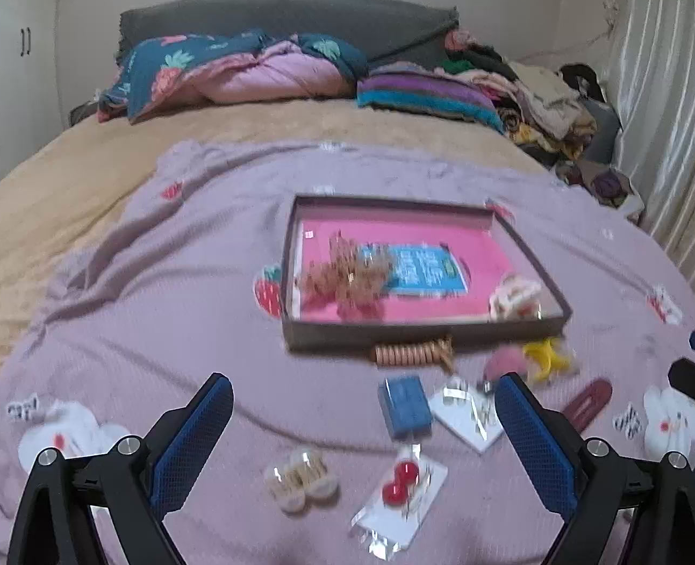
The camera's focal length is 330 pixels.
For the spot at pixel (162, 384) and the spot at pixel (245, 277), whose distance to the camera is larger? The spot at pixel (245, 277)
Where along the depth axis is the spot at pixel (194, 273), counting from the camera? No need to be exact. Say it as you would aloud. Thirty-four centimetres
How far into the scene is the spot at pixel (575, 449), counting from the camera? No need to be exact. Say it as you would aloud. Six centimetres
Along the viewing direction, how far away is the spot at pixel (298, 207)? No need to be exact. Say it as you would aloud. Forty-three centimetres
